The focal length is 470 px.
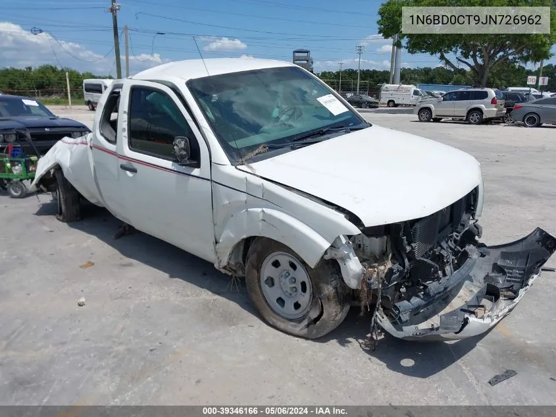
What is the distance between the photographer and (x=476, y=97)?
23047 millimetres

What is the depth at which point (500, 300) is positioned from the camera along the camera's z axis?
326cm

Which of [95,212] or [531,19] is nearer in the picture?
[95,212]

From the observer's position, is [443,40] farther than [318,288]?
Yes

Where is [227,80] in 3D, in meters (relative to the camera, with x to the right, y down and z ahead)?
(-0.45, -1.14, 4.16)

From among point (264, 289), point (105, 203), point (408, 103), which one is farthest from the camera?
point (408, 103)

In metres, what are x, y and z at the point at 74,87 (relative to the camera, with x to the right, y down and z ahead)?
(-23.38, -13.84, 53.66)

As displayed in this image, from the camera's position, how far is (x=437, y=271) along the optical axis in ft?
10.7

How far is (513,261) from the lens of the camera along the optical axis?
3.83 m

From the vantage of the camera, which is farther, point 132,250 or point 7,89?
point 7,89

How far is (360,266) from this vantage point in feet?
9.87

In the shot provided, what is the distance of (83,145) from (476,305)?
4447mm

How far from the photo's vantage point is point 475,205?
160 inches

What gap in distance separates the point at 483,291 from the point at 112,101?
4.06m

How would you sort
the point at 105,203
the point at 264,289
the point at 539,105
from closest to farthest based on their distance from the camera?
the point at 264,289 → the point at 105,203 → the point at 539,105

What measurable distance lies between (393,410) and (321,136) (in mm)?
2274

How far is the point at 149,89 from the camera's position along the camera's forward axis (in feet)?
14.1

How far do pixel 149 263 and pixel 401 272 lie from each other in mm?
2931

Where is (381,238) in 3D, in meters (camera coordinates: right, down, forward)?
(0.70, 0.20, 3.16)

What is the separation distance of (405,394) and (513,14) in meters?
32.6

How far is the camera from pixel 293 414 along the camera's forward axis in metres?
2.82

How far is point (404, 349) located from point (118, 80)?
386 cm

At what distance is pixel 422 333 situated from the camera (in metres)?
2.97
